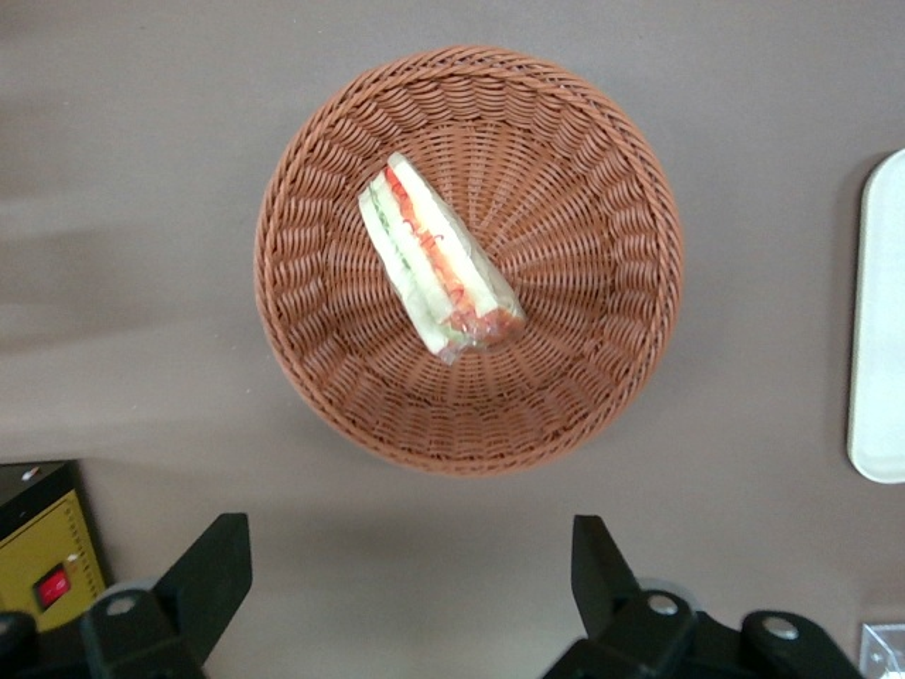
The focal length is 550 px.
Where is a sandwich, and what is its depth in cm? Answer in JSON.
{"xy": [436, 276], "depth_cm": 31.6}
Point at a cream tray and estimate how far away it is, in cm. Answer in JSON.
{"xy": [880, 326], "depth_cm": 42.4}
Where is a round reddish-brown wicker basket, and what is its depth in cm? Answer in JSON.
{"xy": [594, 186], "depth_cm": 39.1}
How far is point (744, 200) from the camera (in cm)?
40.4
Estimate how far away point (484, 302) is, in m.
0.304
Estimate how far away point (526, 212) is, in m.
0.395
